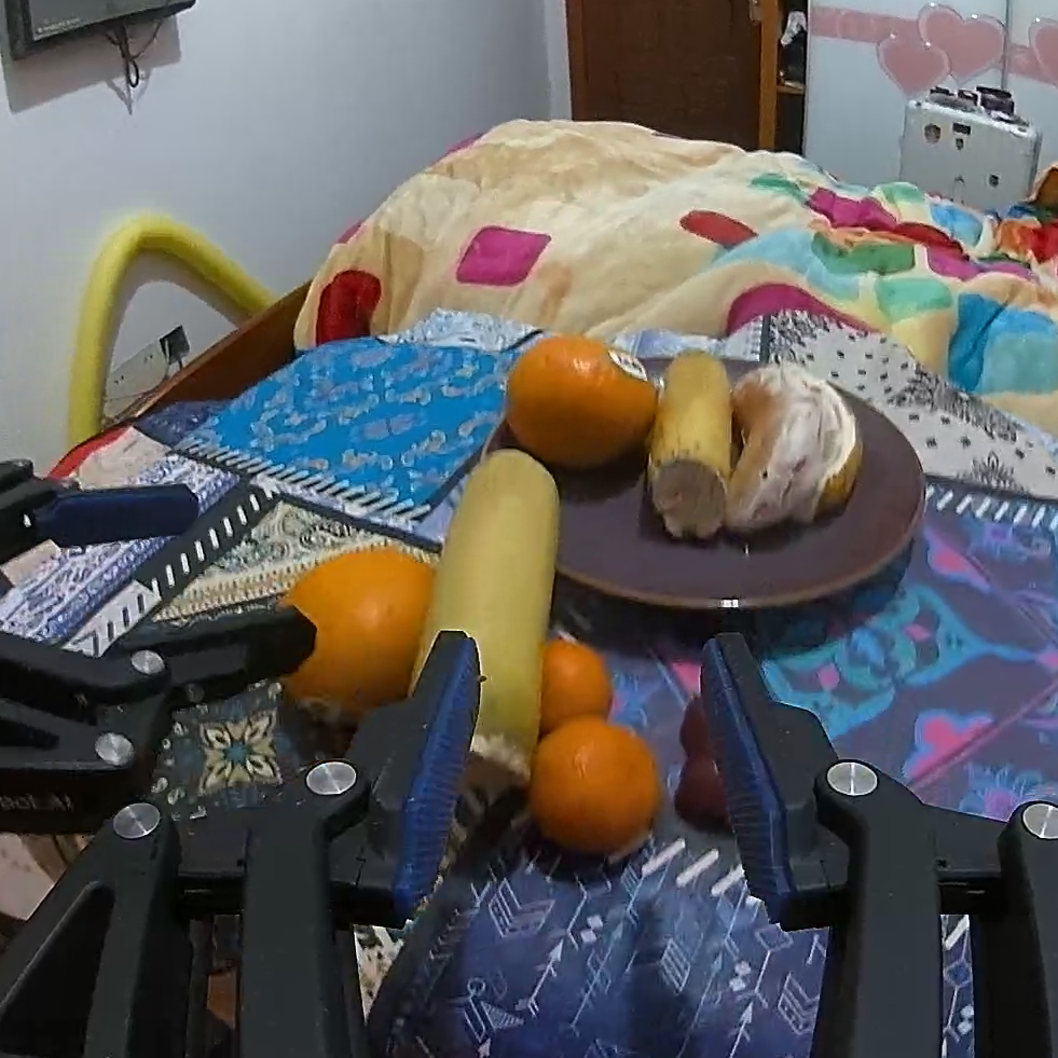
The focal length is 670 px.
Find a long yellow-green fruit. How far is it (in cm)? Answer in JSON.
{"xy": [497, 576], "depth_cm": 18.4}
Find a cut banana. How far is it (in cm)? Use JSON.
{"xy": [691, 447], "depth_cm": 25.6}
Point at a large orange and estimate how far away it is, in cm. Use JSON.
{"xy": [362, 630], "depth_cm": 18.3}
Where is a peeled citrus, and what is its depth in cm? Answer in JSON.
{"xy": [799, 447], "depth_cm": 25.1}
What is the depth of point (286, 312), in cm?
76.9
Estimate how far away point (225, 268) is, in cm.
126.1
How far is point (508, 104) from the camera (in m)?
2.27
